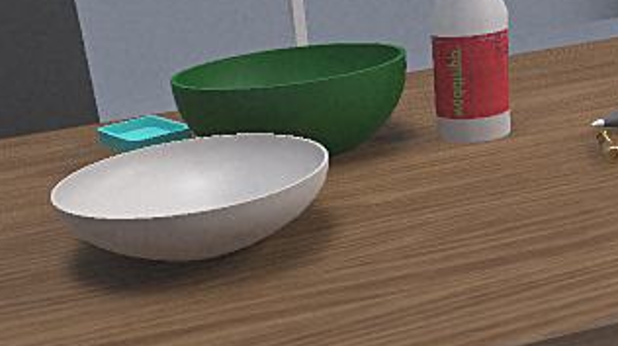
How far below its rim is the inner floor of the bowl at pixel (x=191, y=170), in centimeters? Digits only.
3.3

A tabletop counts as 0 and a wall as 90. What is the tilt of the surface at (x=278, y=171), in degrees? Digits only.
46

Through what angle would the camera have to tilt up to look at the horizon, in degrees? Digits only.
16

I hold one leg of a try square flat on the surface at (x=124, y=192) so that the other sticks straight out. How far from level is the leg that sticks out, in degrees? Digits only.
46

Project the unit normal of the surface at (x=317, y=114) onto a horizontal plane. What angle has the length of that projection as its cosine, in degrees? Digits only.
16

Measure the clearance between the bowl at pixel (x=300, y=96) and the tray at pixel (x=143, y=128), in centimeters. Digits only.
2.6

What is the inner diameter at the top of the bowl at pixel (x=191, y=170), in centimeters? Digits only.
12.9

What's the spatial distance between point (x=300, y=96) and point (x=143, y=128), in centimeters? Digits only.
22.7

